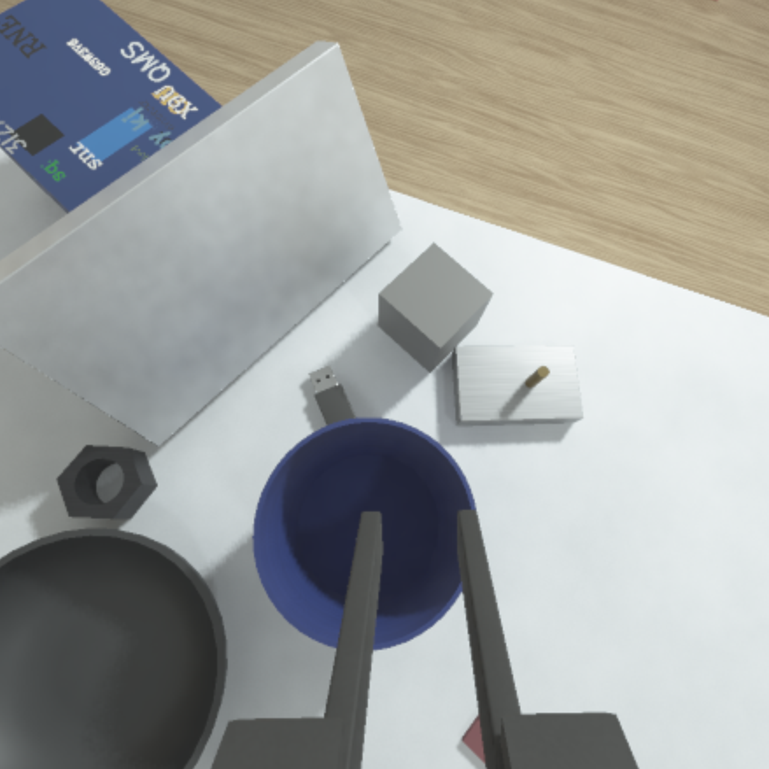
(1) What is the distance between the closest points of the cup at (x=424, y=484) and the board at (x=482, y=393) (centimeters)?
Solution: ~3.1 centimeters
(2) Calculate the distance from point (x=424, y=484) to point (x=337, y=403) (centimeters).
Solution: ~6.1 centimeters
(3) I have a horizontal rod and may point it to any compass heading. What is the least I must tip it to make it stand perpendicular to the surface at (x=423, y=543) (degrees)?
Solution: ~90 deg
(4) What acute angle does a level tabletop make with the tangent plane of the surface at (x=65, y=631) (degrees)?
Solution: ~0 deg
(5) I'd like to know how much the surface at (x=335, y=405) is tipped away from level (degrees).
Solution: ~0 deg
